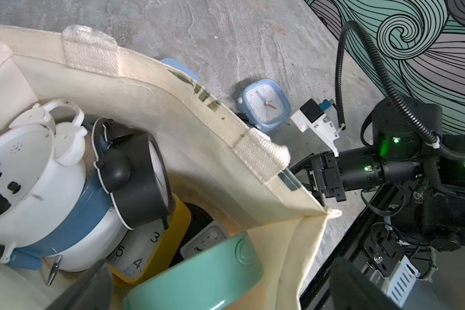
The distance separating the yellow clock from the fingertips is 0.226 meters.
